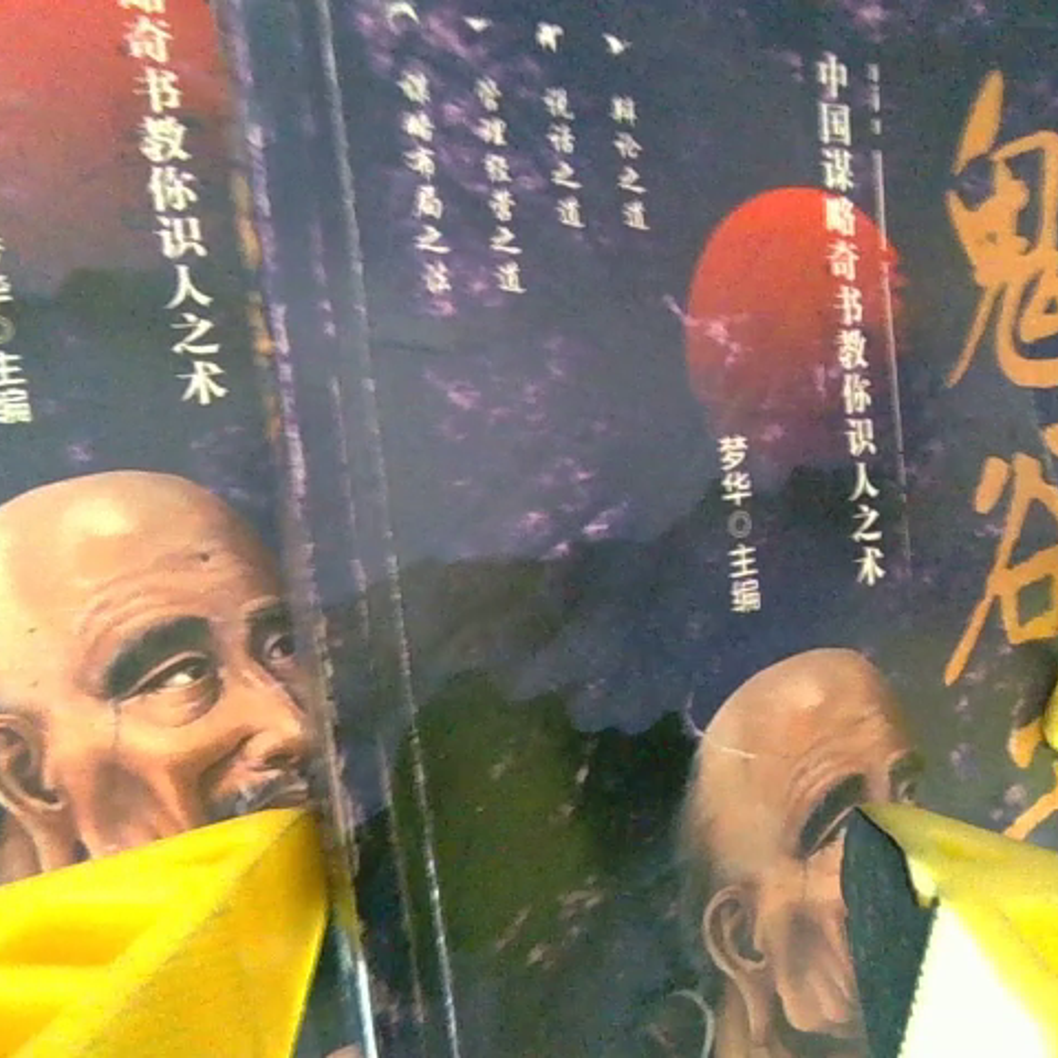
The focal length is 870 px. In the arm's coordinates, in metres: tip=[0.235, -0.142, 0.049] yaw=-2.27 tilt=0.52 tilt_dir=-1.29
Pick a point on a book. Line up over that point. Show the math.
Book: at (739, 351)
Spot straight below the gripper: (566, 835)
Offset right in the picture ≈ 0.024 m
Offset up in the picture ≈ 0.055 m
Picture right, in the arm's axes = (cos(yaw), sin(yaw)) = (cos(-2.27), sin(-2.27)) = (-0.644, -0.765)
Picture up, in the arm's axes = (-sin(yaw), cos(yaw)) = (0.765, -0.644)
Move = offset right × picture right + offset up × picture up = 0.024 × (-0.644, -0.765) + 0.055 × (0.765, -0.644) = (0.027, -0.054) m
Goal = tip + move = (0.235, -0.142) + (0.027, -0.054) = (0.262, -0.196) m
Length of the move = √(0.027² + (-0.054)²) = 0.060 m
Lined up to begin with (within 0.02 m)? 0.060 ≥ 0.02, so no
